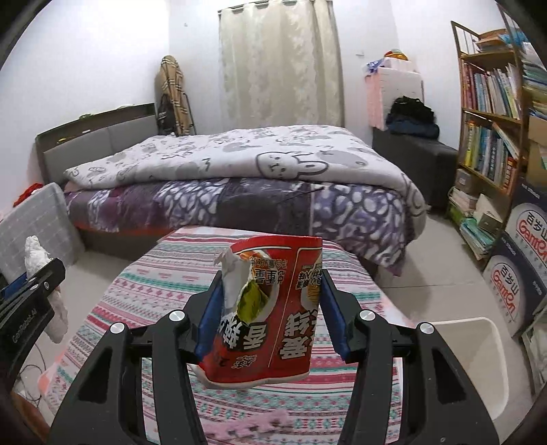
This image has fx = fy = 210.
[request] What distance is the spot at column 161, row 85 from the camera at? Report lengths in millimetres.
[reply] about 1910 millimetres
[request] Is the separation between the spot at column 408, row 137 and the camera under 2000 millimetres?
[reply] yes
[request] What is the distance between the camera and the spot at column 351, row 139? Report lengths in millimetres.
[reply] about 1038 millimetres
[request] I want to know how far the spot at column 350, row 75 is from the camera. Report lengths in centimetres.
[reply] about 186.7 centimetres
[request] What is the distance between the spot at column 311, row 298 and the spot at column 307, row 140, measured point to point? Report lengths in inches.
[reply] about 41.6 inches
